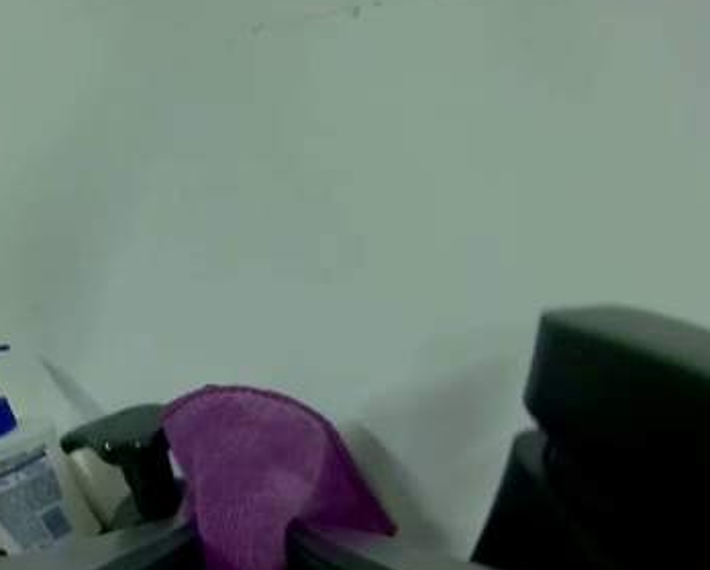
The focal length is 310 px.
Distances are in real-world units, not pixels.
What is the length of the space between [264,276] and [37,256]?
0.150 m

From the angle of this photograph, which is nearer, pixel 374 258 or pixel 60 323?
pixel 374 258

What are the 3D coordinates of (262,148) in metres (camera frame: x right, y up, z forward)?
(-0.028, 0.047, 0.101)

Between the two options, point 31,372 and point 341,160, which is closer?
point 341,160

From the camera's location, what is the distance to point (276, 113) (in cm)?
10.0

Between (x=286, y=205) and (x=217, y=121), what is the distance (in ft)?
0.136

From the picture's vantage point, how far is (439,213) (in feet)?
0.322

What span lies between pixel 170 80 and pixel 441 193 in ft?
0.351

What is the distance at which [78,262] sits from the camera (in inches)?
4.60

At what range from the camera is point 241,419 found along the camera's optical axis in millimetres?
88

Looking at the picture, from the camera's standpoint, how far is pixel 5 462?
80 mm

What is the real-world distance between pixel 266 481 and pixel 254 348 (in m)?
0.050

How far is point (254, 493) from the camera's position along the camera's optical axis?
75 millimetres

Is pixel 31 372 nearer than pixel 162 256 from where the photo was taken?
No

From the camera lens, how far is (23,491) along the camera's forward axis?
8.5 cm

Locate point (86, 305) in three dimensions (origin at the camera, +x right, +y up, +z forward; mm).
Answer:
(-135, -3, 119)

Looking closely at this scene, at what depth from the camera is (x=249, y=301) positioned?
0.356 ft

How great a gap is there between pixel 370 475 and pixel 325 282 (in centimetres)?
7.6

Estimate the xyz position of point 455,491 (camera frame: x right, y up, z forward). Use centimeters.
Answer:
(4.5, -7.6, 10.7)

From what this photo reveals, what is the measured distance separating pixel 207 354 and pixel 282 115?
9.4 centimetres

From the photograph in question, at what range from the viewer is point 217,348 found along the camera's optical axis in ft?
0.369
